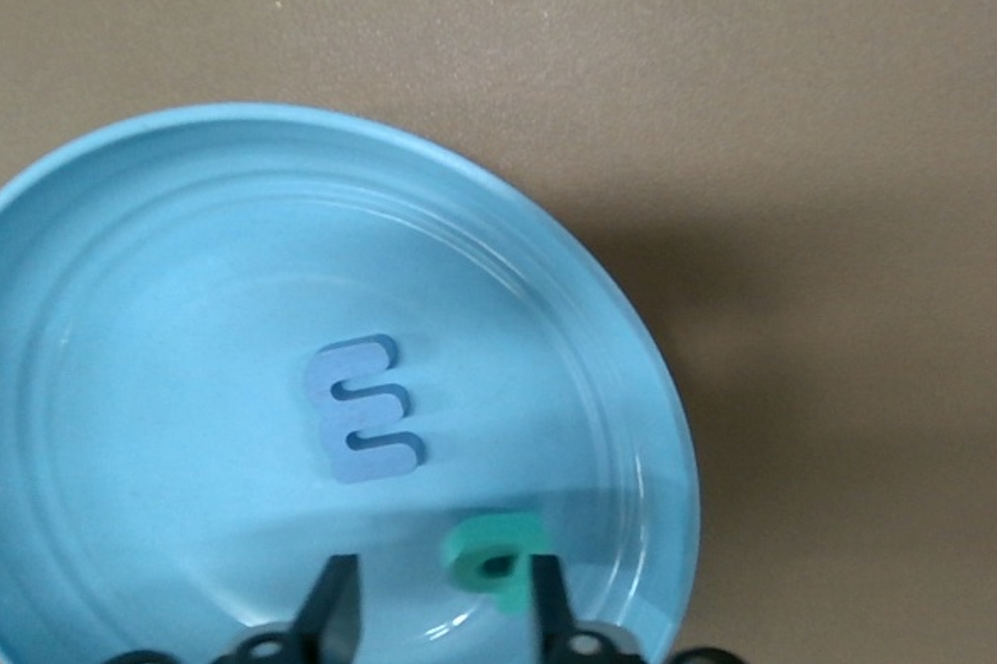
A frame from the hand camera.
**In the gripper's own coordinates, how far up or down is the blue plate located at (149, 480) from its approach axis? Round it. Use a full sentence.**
Viewed through the wrist-mounted camera, the blue plate is displaced vertically from the gripper's boresight by 1 inch up.

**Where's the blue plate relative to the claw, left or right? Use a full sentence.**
Relative to the end effector, the blue plate falls on the left.

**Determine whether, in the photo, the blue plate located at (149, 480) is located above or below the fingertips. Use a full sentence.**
In the photo, the blue plate located at (149, 480) is above the fingertips.

